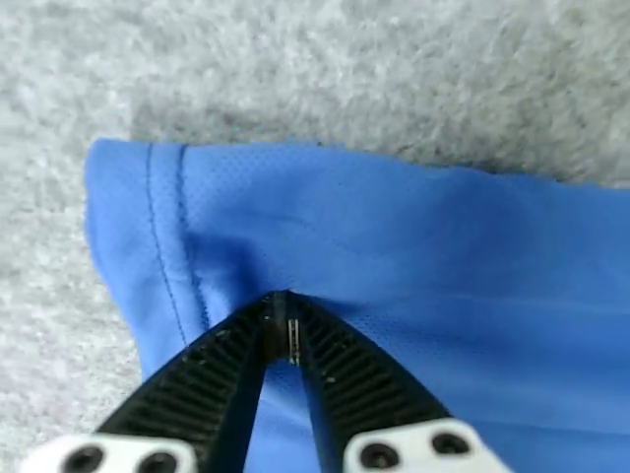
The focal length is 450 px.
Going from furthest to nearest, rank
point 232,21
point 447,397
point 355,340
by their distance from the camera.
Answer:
point 447,397, point 355,340, point 232,21

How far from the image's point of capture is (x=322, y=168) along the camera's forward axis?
0.311ft

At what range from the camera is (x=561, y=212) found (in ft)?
0.321

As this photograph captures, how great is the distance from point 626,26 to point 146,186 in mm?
96

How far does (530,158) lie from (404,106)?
3.0 cm

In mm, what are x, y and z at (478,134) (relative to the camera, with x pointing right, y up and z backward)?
(36, 20, -93)

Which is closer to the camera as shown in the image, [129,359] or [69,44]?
[69,44]

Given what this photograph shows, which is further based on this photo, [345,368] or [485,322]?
[485,322]

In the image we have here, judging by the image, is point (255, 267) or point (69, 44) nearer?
point (69, 44)

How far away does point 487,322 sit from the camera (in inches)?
4.56

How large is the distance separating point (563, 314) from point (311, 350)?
2.52 inches

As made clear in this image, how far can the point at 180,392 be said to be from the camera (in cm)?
8.9

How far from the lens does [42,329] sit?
13.0 cm

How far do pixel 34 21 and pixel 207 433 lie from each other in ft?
0.272

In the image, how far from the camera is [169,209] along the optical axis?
9.5 centimetres

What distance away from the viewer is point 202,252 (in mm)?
104

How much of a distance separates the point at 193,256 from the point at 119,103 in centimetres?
3.6

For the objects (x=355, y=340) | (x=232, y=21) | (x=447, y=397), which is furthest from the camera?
(x=447, y=397)

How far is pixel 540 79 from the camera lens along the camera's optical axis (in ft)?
0.285

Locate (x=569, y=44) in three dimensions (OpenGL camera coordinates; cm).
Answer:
(4.9, 3.4, -8.3)

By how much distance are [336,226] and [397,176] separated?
18 millimetres

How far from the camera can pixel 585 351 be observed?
11.7cm

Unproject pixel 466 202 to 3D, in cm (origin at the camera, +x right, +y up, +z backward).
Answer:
(3.5, 0.6, -9.8)
